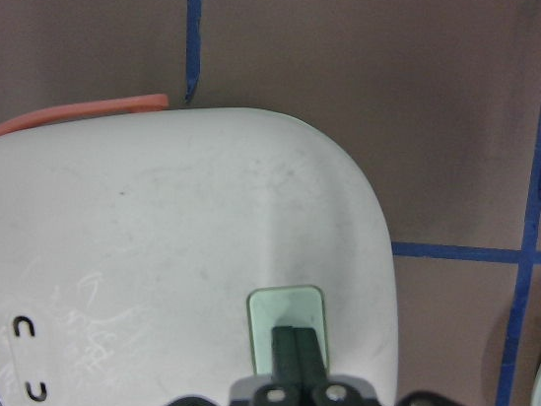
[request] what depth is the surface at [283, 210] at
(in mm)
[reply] Approx. 145 millimeters
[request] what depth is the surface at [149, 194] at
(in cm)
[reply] Approx. 14.8 centimeters
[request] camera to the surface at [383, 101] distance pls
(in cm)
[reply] Approx. 31.1 centimeters
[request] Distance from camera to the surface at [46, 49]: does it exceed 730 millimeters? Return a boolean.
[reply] False
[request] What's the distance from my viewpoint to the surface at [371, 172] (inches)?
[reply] Approx. 12.7 inches
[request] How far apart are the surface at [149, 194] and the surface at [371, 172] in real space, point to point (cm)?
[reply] Approx. 20.8 centimeters
